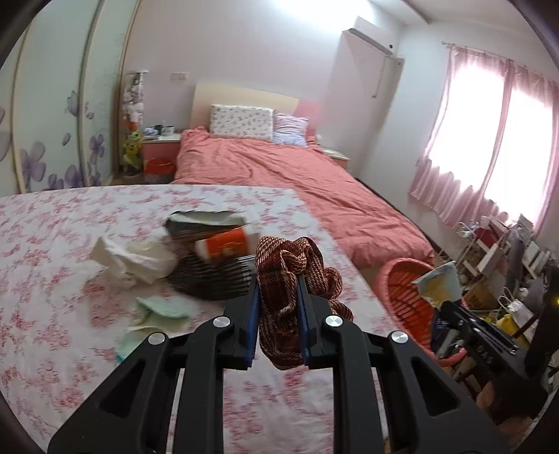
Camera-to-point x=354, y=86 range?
about 2.34 m
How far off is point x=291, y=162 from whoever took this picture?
about 1.74 m
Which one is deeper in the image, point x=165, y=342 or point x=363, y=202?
point x=363, y=202
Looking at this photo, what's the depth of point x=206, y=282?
about 0.26 m
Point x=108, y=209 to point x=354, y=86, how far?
about 3.09 m
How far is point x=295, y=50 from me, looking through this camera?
about 1.87 m
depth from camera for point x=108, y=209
about 0.34 m
